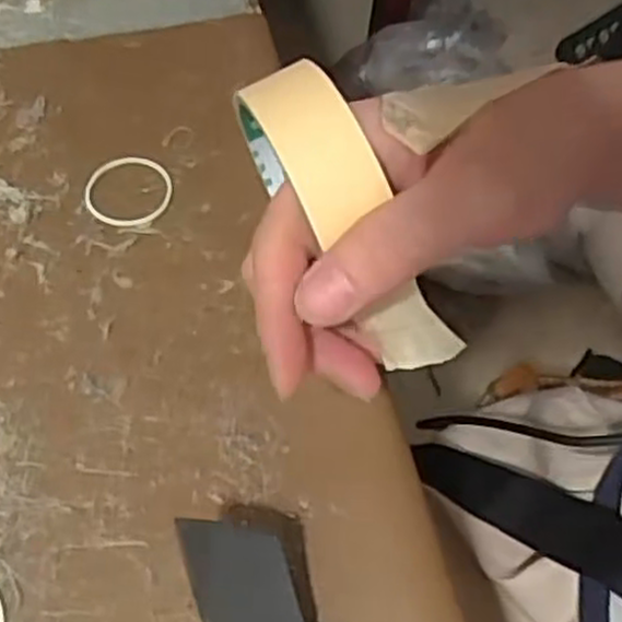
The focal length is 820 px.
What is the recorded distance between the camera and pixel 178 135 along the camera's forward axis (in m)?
0.390

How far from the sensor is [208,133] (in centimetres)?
39.1

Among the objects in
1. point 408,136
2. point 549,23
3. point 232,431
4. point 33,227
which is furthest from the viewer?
point 549,23

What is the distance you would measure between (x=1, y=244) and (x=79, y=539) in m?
0.138

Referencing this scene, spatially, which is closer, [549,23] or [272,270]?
[272,270]

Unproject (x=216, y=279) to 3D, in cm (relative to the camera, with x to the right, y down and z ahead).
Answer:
(-4.1, -1.4, 35.1)

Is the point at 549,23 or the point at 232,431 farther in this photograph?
the point at 549,23

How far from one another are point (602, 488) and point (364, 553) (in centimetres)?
18.6

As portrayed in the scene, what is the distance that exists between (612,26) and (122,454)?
1159 millimetres

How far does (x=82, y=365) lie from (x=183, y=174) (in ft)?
0.350

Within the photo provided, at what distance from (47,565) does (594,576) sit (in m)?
0.236

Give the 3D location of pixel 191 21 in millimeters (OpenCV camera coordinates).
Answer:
(-66, -160, 438)

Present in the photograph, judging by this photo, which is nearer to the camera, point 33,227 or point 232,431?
point 232,431

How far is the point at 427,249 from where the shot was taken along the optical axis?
232 mm

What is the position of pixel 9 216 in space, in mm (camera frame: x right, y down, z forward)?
(-138, -43, 358)

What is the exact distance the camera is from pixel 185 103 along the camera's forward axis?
40.2 cm

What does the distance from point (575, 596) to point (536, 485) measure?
0.058m

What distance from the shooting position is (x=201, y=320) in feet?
1.117

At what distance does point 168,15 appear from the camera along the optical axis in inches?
17.23

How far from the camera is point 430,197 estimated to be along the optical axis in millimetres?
230

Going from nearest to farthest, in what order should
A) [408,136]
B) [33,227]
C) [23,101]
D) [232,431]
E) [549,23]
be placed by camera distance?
[408,136], [232,431], [33,227], [23,101], [549,23]

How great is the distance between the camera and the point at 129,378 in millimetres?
325

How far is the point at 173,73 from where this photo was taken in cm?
41.6
